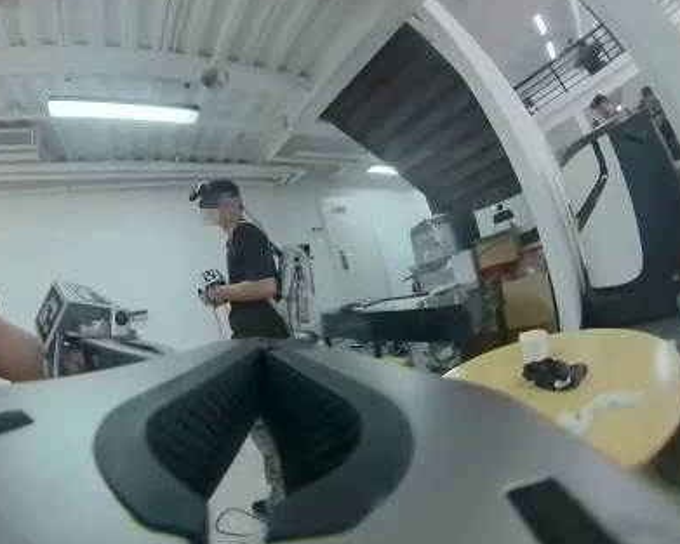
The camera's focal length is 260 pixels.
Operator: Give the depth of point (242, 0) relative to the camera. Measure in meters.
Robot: 0.997
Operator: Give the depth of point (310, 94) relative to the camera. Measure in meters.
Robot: 1.981
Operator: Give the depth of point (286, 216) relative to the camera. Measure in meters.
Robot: 3.516
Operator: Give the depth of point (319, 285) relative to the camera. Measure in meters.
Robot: 3.669
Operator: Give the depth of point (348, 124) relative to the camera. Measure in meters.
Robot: 2.578
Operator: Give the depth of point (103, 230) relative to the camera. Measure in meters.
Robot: 2.004
